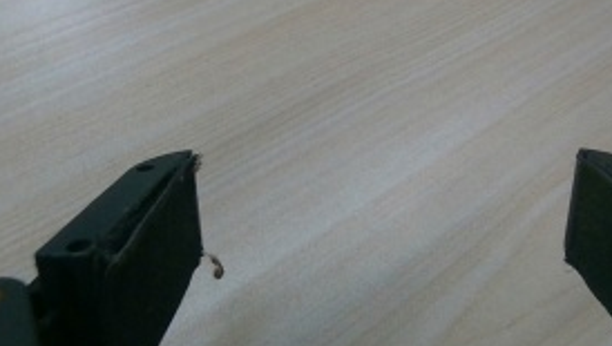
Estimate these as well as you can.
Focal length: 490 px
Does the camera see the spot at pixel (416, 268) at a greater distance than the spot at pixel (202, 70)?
No

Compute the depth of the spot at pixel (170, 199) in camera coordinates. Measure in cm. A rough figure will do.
9

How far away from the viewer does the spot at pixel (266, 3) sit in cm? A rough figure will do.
18

